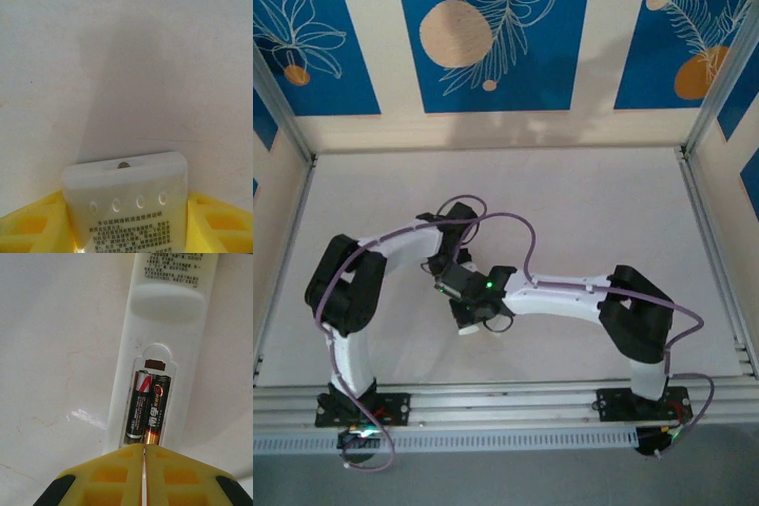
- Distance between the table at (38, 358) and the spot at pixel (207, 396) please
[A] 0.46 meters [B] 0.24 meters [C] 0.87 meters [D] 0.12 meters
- [D] 0.12 meters
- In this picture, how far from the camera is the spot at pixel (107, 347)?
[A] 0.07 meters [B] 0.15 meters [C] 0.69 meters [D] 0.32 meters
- [B] 0.15 meters
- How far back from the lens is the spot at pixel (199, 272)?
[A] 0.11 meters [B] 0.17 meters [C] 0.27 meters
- [A] 0.11 meters
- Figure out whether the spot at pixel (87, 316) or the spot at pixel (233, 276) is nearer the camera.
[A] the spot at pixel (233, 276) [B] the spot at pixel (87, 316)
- [A] the spot at pixel (233, 276)
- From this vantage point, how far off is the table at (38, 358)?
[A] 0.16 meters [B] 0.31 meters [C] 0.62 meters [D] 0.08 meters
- [A] 0.16 meters
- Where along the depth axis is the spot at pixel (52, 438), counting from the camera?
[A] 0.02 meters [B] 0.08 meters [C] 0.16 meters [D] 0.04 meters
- [C] 0.16 meters
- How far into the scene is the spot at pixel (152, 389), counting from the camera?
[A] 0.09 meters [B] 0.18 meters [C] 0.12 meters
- [C] 0.12 meters
